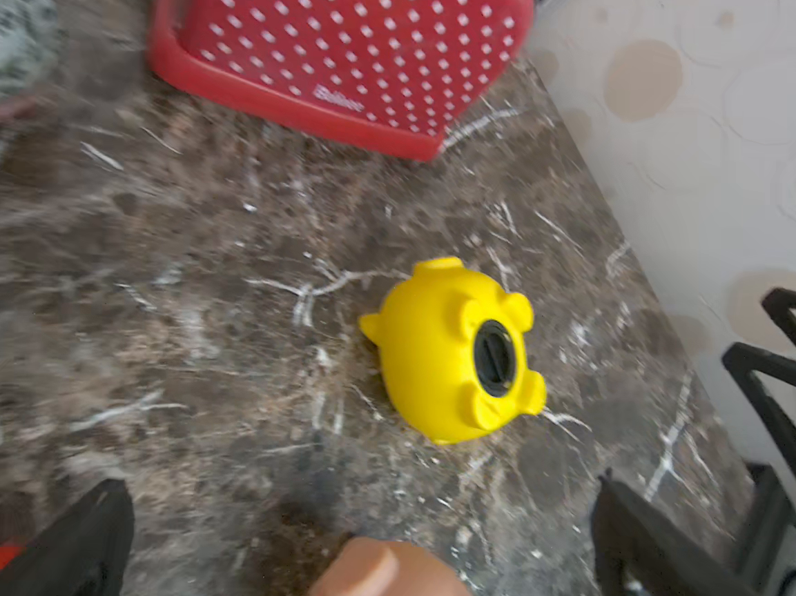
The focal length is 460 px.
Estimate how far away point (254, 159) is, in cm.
38.2
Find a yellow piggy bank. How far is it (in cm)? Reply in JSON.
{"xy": [447, 328], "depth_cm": 28.3}
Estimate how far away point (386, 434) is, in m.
0.346
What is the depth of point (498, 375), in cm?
30.5
